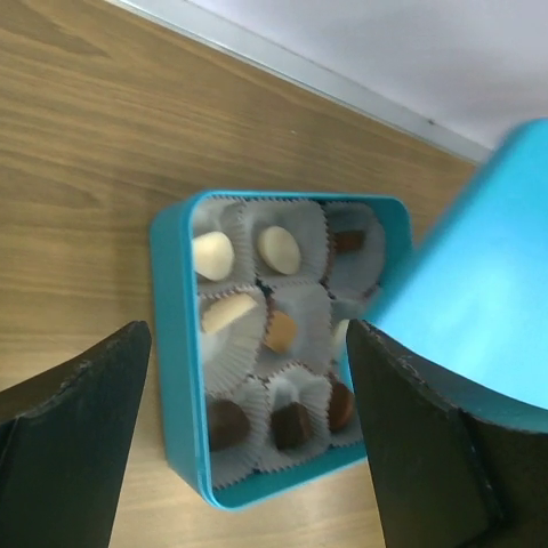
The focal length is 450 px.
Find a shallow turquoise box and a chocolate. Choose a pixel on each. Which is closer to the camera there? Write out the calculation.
Shallow turquoise box: pixel (175, 279), depth ≈ 25.9 cm
Chocolate: pixel (228, 425), depth ≈ 29.1 cm
Comparison: 25.9 < 29.1
Closer to the camera: shallow turquoise box
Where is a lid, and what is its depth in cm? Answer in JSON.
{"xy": [502, 299], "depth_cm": 25.0}
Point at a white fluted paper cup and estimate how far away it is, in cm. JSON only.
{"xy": [233, 462], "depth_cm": 29.4}
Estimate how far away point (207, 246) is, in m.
0.287
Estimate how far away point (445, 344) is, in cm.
24.5
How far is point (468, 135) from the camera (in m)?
0.470
